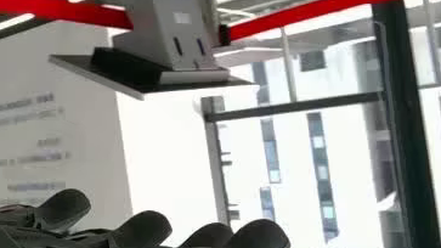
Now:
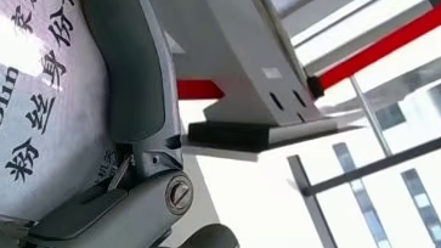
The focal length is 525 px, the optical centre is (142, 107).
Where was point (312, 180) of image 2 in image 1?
[217, 108]
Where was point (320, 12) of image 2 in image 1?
out of view
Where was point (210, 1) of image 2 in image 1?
out of view
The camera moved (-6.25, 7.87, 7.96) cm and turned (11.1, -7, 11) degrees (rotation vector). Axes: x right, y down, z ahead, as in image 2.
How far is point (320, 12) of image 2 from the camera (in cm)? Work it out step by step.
Same point in image 1: out of view, so can't triangulate
Estimated depth ≈ 347.0 cm
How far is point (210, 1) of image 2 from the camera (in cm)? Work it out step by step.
Same point in image 1: out of view, so can't triangulate
Estimated depth ≈ 123.9 cm
